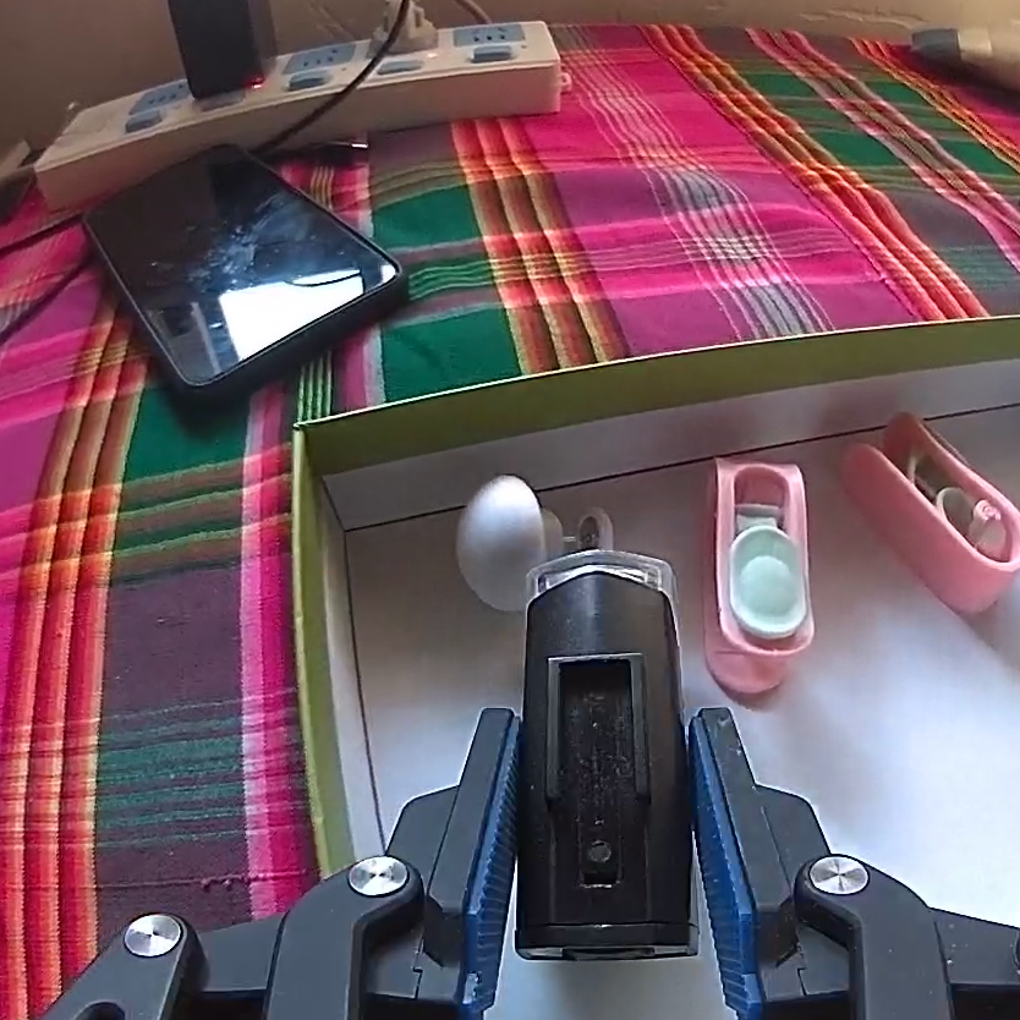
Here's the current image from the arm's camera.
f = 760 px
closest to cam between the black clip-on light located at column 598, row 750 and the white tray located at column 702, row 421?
The closer one is the black clip-on light.

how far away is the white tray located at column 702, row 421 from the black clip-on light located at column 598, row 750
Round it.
Best guess: 8 cm.

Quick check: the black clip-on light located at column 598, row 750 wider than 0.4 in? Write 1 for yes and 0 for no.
1

